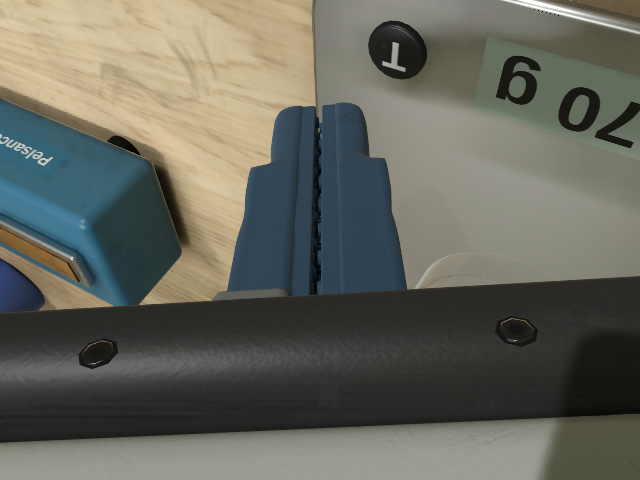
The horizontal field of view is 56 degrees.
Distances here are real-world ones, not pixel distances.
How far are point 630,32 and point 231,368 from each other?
4.96 inches

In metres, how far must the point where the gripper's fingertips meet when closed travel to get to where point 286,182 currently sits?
0.041

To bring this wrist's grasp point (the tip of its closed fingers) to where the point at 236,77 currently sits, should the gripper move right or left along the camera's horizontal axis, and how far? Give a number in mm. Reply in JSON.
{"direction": "left", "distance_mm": 35}

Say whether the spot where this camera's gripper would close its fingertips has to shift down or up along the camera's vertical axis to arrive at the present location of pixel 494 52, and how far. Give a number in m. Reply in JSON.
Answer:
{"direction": "up", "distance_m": 0.023}

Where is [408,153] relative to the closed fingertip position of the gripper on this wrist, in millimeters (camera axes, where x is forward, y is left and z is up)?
(44, -29, 2)

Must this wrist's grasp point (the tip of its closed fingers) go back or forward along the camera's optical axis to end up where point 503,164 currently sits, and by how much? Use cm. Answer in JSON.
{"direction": "forward", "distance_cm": 2.6}

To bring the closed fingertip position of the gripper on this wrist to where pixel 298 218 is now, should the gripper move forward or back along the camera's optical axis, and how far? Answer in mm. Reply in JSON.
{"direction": "back", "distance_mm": 46}

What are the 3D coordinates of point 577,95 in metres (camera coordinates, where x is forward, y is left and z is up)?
(0.159, -0.067, 0.038)

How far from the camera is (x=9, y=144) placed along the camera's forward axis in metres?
0.325

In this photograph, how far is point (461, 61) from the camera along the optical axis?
16.9 cm

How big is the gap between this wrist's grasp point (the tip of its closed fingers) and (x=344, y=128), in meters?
0.020

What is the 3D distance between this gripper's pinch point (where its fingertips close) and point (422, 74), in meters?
0.041

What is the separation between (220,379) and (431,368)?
0.079 feet

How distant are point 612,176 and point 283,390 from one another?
0.459 feet

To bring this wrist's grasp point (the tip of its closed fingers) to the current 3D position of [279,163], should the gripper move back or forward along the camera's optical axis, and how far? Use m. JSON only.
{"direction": "back", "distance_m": 0.030}

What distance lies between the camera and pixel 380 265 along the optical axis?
0.335ft

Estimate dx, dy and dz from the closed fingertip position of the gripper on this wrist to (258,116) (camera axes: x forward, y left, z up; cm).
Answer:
(9.8, 2.7, 2.6)

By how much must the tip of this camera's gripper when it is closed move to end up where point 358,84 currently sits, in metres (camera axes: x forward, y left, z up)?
(0.033, -0.012, 0.023)

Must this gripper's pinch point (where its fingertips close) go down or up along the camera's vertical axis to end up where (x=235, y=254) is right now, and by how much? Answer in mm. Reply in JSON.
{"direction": "down", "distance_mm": 30}

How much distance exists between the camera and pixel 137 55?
0.893ft
